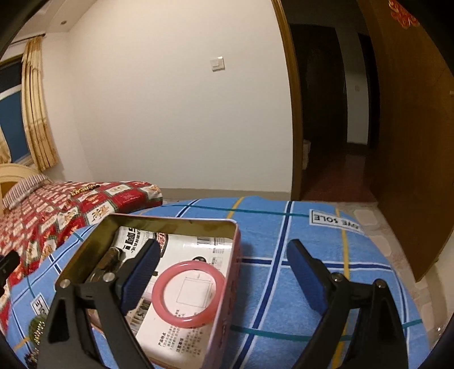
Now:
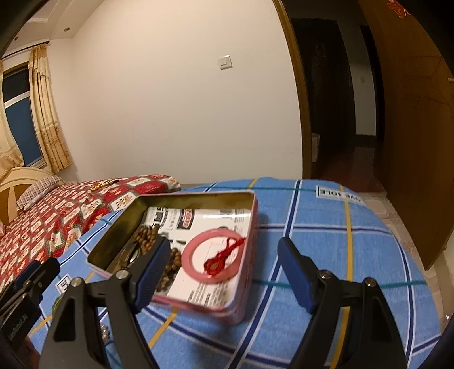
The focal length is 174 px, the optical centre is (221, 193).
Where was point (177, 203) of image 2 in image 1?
[150, 225]
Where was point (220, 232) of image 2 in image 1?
[196, 264]
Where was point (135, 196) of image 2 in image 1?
[112, 207]
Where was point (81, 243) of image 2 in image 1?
[53, 260]
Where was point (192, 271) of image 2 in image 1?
[163, 310]
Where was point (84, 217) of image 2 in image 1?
[60, 228]
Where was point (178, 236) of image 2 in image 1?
hidden
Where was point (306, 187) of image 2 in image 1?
[299, 212]
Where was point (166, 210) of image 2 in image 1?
[138, 232]
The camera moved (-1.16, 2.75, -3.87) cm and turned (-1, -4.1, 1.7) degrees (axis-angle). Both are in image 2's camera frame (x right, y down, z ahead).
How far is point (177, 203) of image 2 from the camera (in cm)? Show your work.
In image 1: (150, 225)
Lens distortion: too large to triangulate
Estimated depth ≈ 26.8 cm
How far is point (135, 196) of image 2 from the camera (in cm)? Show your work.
In image 1: (112, 207)
Lens distortion: too large to triangulate
Estimated depth ≈ 44.5 cm
